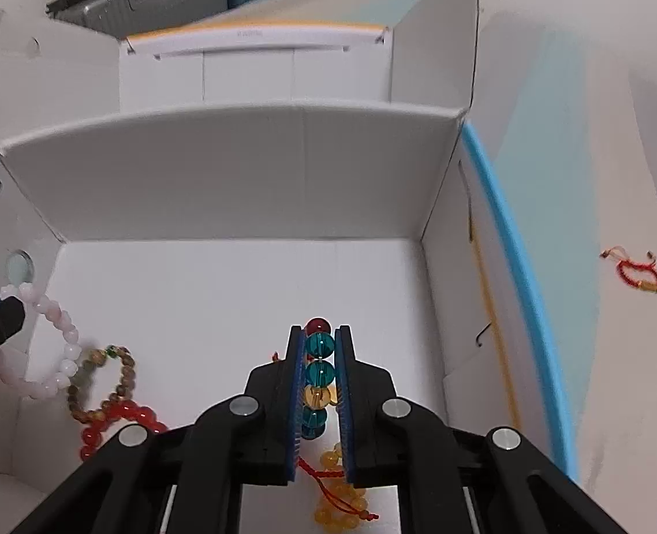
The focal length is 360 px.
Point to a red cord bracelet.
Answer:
(634, 271)

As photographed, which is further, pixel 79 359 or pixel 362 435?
pixel 79 359

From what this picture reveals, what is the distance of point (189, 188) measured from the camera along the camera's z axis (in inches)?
8.84

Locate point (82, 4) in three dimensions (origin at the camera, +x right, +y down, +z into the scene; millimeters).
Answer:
(-527, -554, 463)

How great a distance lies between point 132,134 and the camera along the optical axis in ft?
0.598

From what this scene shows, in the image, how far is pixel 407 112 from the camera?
18.2cm

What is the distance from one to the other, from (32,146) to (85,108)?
149mm

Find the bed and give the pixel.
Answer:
(630, 366)

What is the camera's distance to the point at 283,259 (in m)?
0.265

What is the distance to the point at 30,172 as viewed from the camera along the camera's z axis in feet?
0.623

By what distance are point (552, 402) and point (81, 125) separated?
11.10 inches

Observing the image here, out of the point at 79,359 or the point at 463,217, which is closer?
the point at 463,217

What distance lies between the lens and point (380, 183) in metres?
0.227

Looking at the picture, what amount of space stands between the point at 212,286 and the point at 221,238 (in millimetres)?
43

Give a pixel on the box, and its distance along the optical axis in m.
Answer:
(257,175), 0.218 m

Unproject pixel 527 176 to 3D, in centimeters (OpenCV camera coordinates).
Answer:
(22.9, -10.1, 35.2)

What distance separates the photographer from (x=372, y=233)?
27.1 cm

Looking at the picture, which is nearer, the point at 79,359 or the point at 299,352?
the point at 299,352

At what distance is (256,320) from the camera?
0.782 ft

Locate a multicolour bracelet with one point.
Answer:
(320, 369)

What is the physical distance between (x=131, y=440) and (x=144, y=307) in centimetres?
20.2
